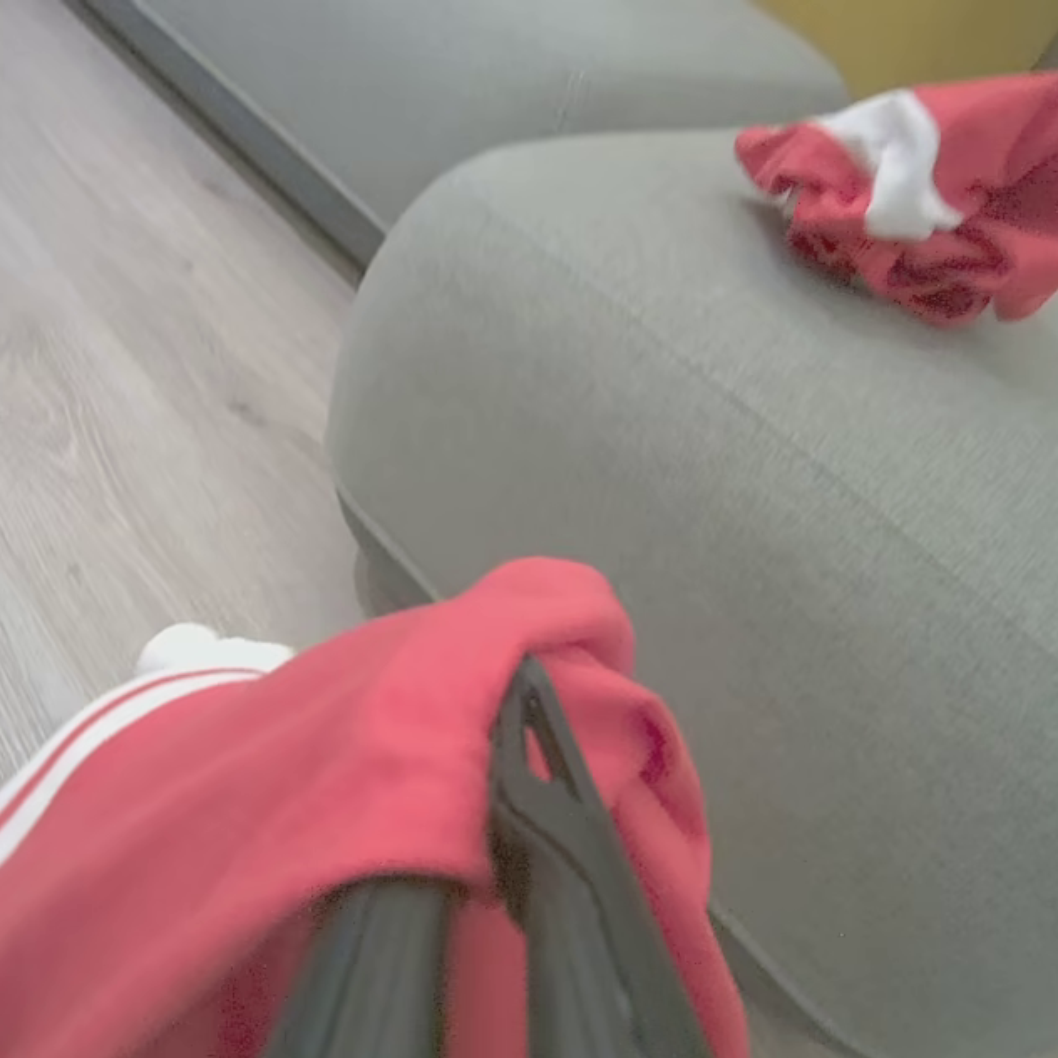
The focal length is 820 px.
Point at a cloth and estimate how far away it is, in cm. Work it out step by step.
Location: (961, 186)
Edges: (936, 86), (964, 322)
Size in pixels = sqrt((964 - 936)^2 + (322 - 86)^2) = 238 px
Physical size ≈ 10.9 cm
Depth = focal length * physical size / size in pixels = 820 * 10.9 / 238 = 37.6 cm
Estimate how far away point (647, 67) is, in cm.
70.8
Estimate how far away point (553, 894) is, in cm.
7.3
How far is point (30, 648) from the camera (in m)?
0.552
